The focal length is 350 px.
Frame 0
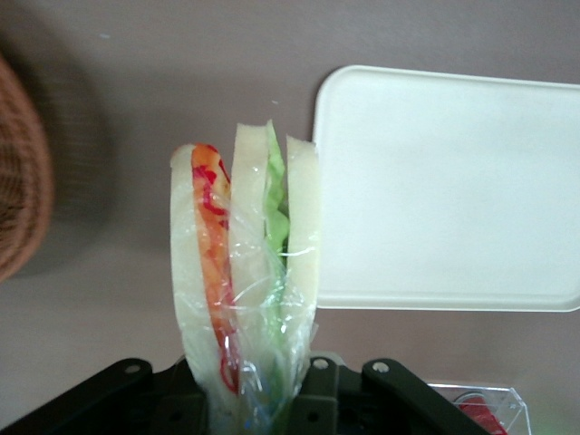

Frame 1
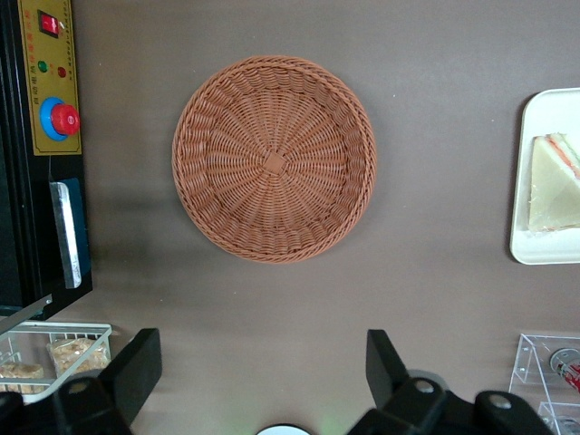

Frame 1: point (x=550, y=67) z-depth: 49.9 centimeters
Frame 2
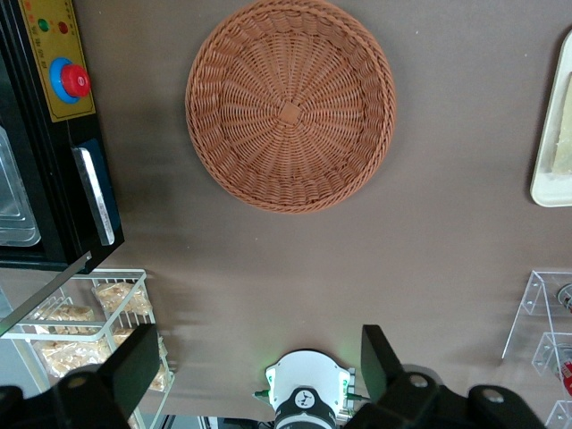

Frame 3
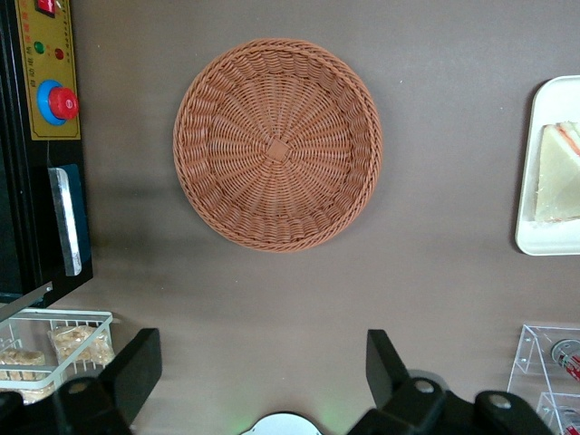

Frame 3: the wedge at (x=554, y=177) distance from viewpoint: 51.4 centimeters
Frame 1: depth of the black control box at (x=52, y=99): 46.9 centimeters
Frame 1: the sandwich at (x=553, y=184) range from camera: 50.0 centimeters
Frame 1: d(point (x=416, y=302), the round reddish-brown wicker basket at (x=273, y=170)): 33.1 centimeters
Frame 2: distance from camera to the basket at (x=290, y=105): 51.3 centimeters
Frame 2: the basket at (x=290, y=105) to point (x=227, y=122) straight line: 10.3 centimeters
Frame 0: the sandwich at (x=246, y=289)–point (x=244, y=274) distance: 0.5 centimeters
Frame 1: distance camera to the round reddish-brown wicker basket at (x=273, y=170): 54.3 centimeters
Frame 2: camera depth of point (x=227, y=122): 53.8 centimeters
